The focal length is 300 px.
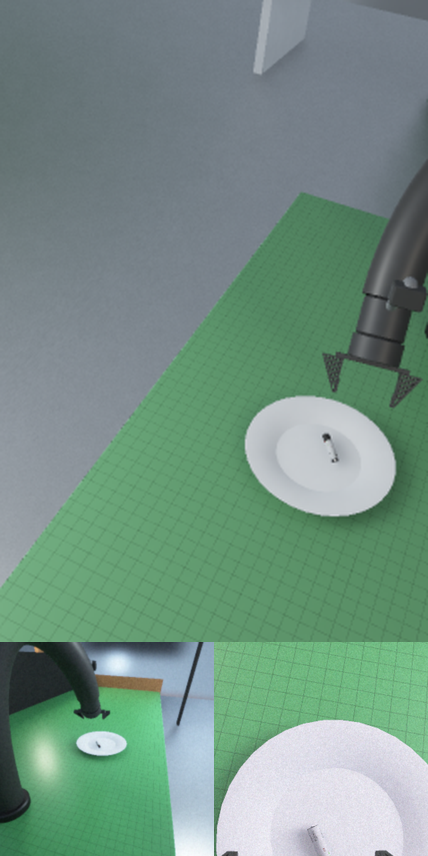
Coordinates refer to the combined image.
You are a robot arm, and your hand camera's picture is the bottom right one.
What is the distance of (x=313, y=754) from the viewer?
0.273 m

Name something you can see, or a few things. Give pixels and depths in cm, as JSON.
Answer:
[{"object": "battery", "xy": [323, 853], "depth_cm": 24.6}, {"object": "plate", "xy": [349, 809], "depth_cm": 26.9}]

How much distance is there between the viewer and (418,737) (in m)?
0.298

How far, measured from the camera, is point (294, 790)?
26.8 cm

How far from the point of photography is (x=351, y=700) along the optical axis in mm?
302

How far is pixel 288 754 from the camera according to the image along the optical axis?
0.269 metres
